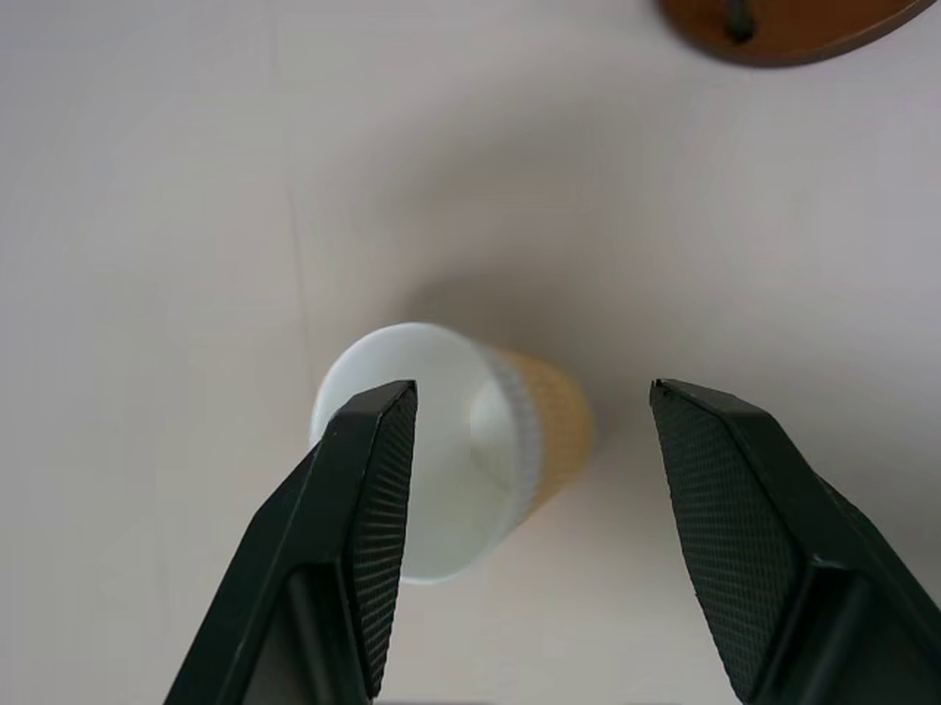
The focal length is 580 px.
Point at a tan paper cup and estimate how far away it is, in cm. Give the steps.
Location: (537, 429)
Endpoints: (387, 328), (518, 523)
Size in pixels = √((518 − 387)² + (523 − 328)²) = 235 px
Actual size ≈ 6.4 cm
Distance = focal length × actual size ÷ size in pixels = 580 × 6.4 ÷ 235 = 15.8 cm
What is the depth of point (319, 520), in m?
0.064
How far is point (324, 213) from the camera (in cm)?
29.3
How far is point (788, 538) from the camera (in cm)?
6.2
